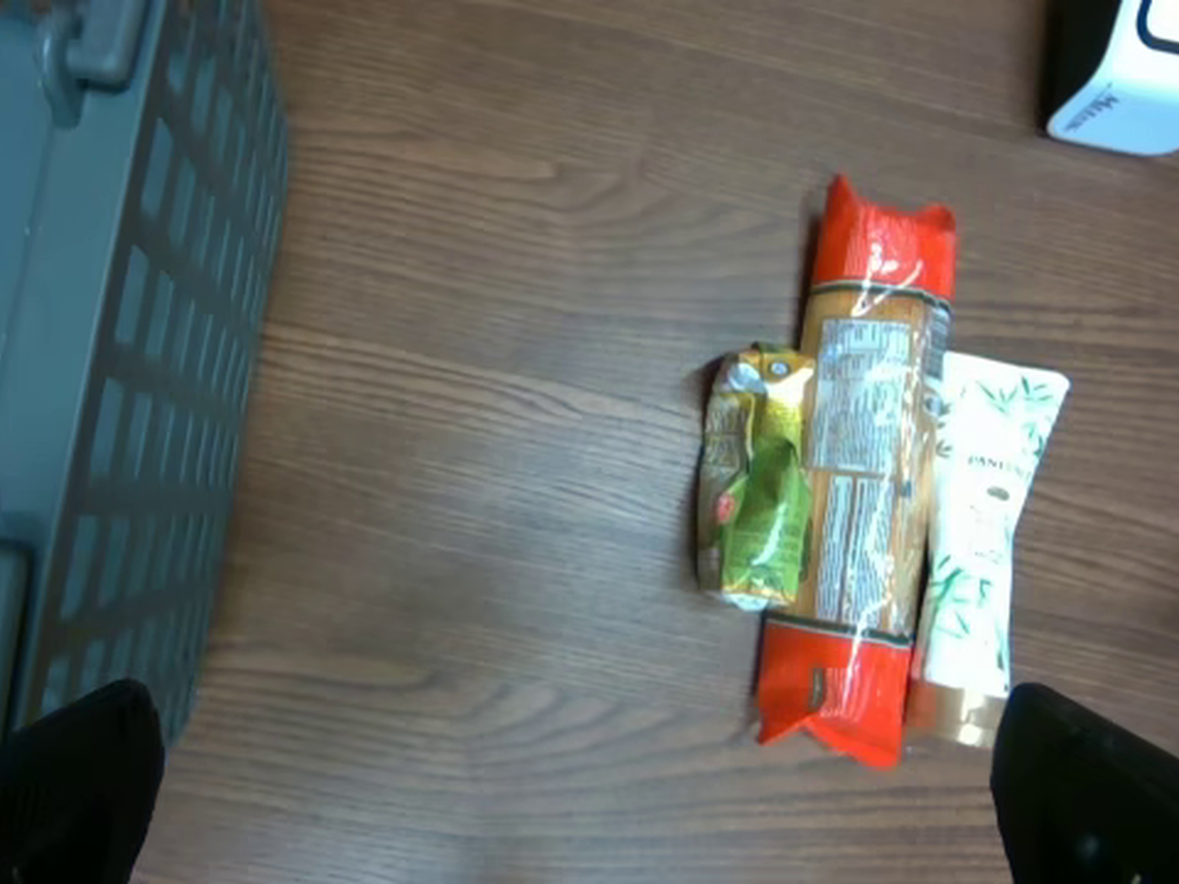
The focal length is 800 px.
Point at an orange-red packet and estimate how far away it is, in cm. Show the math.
Location: (875, 322)
Endpoints: (825, 742), (892, 211)
Size in pixels = sqrt((892 - 825)**2 + (742 - 211)**2) = 535 px
Physical size ~ 28.1 cm
Distance = focal length * physical size / size in pixels = 800 * 28.1 / 535 = 42.0 cm
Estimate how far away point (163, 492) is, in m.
0.262
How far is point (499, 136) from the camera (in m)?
0.450
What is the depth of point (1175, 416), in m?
0.477
